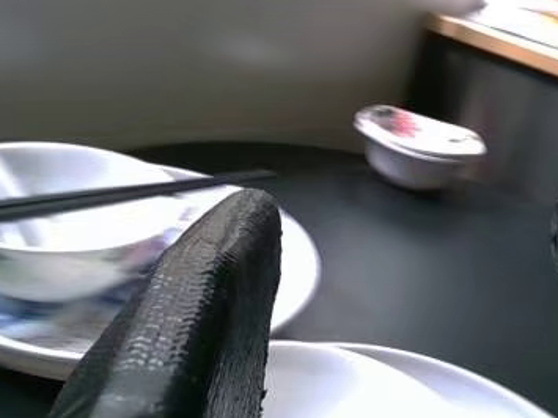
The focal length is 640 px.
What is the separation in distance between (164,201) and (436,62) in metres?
0.56

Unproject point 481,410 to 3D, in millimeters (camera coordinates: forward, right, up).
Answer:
(309, 99, -100)

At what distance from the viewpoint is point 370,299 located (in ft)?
1.45

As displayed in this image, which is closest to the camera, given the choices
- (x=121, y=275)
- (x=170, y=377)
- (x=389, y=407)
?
(x=170, y=377)

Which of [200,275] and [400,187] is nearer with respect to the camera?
[200,275]

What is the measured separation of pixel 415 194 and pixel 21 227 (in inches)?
17.40

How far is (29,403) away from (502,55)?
26.40 inches

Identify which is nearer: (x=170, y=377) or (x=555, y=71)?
(x=170, y=377)

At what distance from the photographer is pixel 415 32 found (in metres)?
0.83

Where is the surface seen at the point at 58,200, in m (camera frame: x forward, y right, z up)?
(0.348, -0.114, 0.005)

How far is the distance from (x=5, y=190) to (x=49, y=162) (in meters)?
0.04

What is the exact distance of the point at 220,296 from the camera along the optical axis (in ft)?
0.23

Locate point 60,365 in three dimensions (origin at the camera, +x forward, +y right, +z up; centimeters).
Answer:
(28.9, -9.2, -6.6)

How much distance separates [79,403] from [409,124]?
0.71 m

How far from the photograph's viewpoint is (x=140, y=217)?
0.40 m

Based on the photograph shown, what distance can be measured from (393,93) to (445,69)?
0.256 ft

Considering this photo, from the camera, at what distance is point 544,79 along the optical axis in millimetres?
740

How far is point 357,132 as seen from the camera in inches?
33.48

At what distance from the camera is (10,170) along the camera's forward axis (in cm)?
40.5

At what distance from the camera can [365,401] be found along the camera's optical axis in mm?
277

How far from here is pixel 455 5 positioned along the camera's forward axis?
2.816 ft

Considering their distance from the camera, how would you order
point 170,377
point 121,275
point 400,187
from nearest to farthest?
point 170,377 → point 121,275 → point 400,187
